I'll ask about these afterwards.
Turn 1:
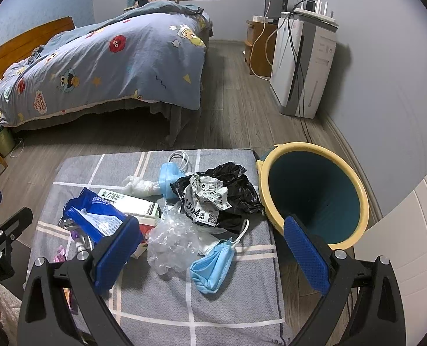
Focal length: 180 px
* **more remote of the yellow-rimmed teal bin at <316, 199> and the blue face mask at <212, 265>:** yellow-rimmed teal bin
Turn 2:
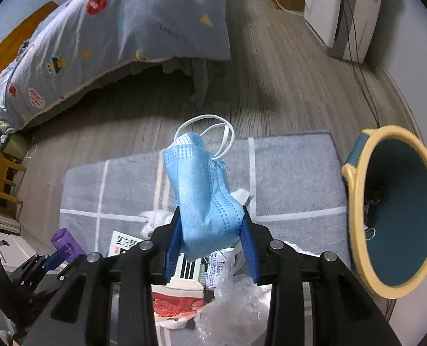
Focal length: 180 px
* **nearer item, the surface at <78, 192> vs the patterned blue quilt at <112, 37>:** surface at <78, 192>
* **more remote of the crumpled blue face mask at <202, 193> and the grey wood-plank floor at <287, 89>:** grey wood-plank floor
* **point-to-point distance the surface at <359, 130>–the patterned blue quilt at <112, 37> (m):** 0.82
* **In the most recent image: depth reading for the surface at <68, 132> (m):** 0.72
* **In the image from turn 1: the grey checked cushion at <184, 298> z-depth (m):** 0.21
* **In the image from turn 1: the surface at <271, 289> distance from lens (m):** 0.22
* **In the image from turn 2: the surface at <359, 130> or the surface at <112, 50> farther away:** surface at <359, 130>
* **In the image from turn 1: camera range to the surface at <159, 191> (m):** 0.32
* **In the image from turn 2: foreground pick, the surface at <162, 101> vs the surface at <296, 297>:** surface at <296, 297>
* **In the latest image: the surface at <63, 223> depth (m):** 0.26
